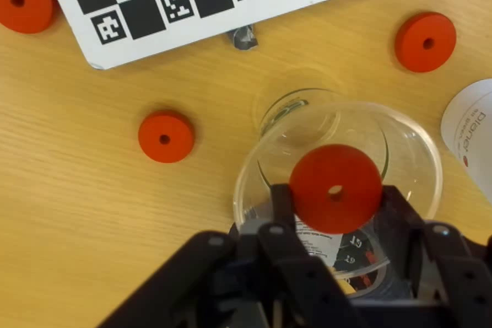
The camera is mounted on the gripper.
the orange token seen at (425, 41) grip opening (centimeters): 4
